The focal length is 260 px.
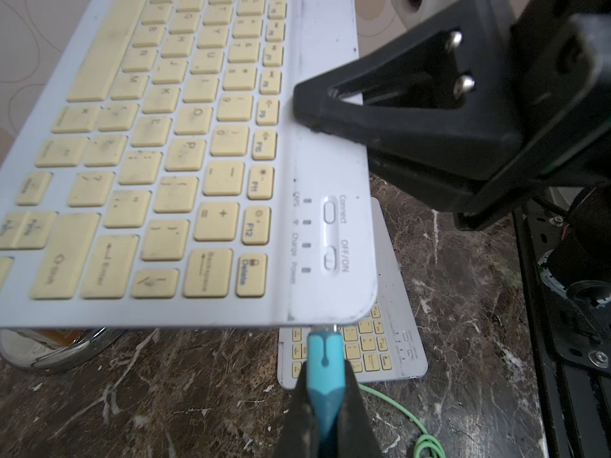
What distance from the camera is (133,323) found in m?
0.084

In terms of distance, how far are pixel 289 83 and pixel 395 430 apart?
0.263 m

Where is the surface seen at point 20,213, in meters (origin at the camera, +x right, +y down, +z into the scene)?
(-0.106, -0.006, 0.104)

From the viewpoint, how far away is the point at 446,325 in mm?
271

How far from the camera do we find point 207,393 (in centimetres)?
25.4

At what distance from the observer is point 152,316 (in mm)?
84

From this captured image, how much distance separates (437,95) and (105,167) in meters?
0.139

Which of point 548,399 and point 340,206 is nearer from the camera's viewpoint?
point 340,206

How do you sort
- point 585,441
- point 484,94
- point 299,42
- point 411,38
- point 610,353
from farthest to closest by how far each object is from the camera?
point 610,353 → point 585,441 → point 299,42 → point 411,38 → point 484,94

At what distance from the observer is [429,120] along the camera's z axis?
85 mm

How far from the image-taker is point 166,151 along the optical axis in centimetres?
10.7

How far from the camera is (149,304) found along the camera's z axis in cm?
8.5

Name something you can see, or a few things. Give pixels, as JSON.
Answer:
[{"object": "blue cable plug", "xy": [324, 351]}]

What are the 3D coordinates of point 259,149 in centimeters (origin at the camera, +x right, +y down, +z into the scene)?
(-1.8, -3.0, 10.4)

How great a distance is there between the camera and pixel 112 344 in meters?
0.297

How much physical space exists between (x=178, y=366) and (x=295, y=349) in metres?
0.121

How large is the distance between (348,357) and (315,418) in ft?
0.675

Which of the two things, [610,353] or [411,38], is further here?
[610,353]
